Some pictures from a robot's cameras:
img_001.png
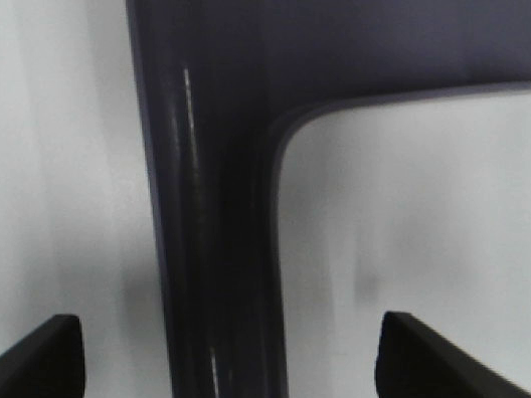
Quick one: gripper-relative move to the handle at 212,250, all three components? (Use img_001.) Left by 0.4 cm, up by 1.6 cm, forward by 2.2 cm
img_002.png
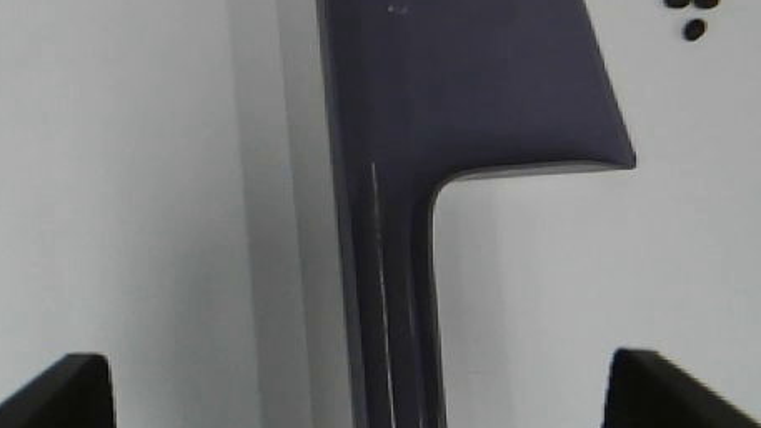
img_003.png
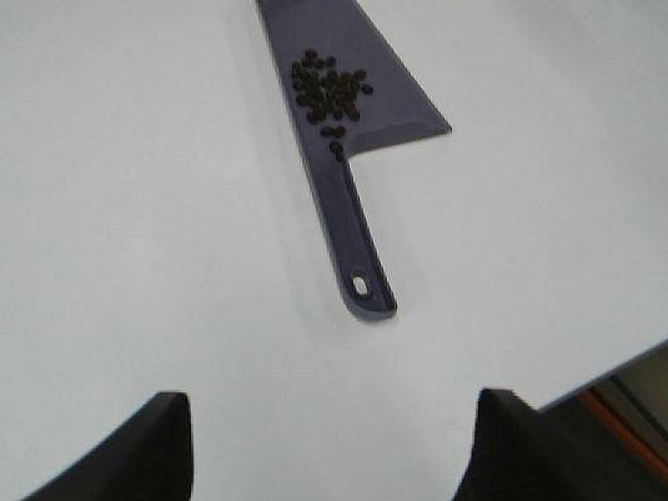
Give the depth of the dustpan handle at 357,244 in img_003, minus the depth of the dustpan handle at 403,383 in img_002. 13.4 cm
